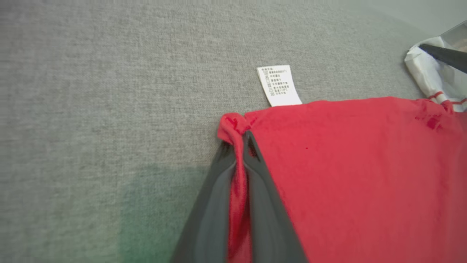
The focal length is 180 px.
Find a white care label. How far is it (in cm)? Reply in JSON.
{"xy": [279, 86], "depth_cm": 12.3}
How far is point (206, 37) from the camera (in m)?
0.116
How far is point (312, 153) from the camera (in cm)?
11.2
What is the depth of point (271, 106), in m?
0.116
